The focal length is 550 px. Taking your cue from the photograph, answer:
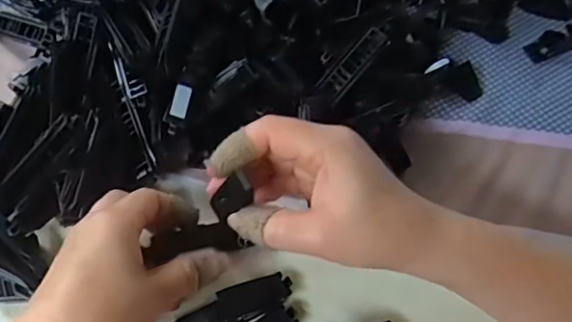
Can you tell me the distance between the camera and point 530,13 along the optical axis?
19.81 inches

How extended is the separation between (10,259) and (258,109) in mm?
180

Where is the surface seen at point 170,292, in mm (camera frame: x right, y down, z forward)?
(-60, 67, 269)

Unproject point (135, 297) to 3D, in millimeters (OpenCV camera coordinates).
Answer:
(-73, 66, 253)

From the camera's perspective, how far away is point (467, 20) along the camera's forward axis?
48.1cm

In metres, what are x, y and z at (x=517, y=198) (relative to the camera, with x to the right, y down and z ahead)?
(0.155, 0.027, 0.388)

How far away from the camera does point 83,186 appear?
1.053 feet

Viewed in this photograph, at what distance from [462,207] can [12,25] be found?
35.5 centimetres

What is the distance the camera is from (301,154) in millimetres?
279

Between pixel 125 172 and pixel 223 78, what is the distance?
0.09 meters

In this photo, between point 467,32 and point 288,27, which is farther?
point 467,32

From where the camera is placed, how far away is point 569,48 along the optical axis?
0.48m

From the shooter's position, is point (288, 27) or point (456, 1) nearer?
point (288, 27)

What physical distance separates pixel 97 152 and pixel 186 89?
0.221ft

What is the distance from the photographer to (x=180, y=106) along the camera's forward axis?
34.4cm

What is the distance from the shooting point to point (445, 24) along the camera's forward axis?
18.99 inches

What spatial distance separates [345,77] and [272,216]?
0.14m

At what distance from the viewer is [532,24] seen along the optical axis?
1.611ft

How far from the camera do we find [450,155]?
1.304 ft

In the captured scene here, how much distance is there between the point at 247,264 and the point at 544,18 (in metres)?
0.34
